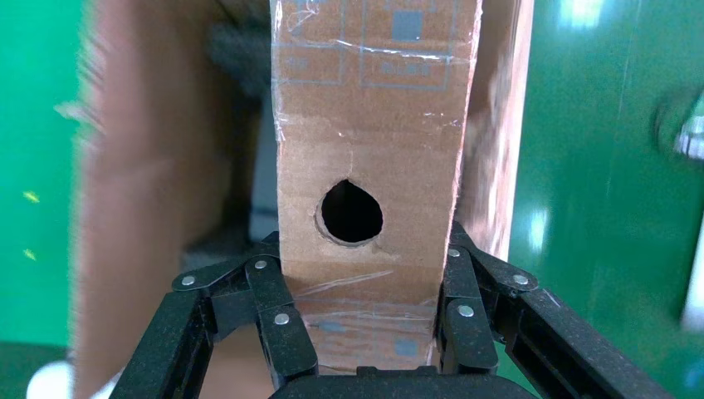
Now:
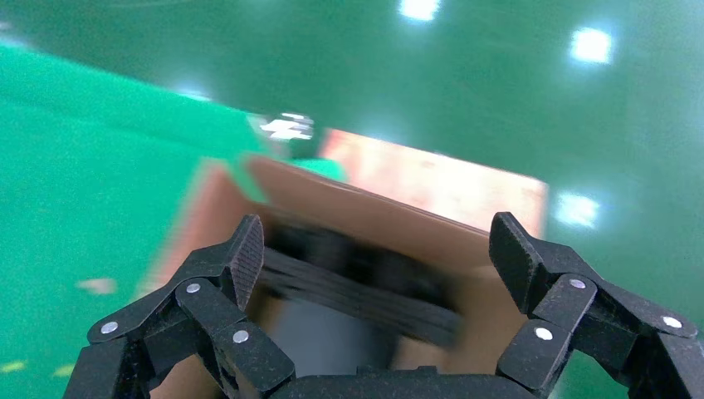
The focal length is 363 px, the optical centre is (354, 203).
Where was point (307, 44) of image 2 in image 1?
out of view
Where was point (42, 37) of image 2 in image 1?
out of view
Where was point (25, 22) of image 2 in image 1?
out of view
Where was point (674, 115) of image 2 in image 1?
out of view
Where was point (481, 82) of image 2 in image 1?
out of view
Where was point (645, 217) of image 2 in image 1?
out of view
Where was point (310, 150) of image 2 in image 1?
out of view
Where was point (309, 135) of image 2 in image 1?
out of view
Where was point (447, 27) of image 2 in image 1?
out of view
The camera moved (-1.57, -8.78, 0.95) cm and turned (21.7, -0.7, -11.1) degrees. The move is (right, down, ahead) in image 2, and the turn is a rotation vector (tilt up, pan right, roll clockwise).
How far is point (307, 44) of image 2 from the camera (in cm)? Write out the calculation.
Match in image 1: out of view, so can't triangulate
Depth by eye ≈ 50.1 cm
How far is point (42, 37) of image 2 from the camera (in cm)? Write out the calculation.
Match in image 1: out of view, so can't triangulate
Depth by eye ≈ 50.6 cm
